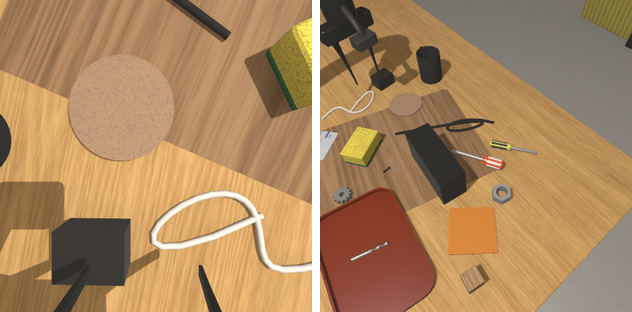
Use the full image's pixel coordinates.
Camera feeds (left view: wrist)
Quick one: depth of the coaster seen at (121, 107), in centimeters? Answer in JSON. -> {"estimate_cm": 17.8}
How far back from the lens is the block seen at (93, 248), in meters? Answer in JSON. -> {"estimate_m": 0.148}
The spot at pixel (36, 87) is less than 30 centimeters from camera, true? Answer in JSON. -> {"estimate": true}
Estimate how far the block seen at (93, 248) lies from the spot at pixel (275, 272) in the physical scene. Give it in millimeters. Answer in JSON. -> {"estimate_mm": 157}
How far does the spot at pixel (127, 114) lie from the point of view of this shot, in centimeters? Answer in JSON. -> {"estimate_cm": 17.8}
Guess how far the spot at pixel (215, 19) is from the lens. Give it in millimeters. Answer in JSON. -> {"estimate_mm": 180}
